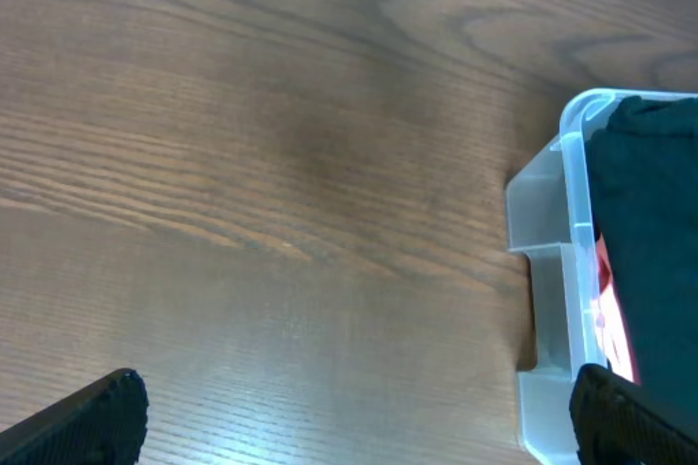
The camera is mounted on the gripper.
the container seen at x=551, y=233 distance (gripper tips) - 255mm
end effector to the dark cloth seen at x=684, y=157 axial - 199mm
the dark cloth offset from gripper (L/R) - right 211mm
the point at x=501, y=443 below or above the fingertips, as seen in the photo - below
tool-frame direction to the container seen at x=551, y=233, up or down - down
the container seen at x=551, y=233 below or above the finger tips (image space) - above
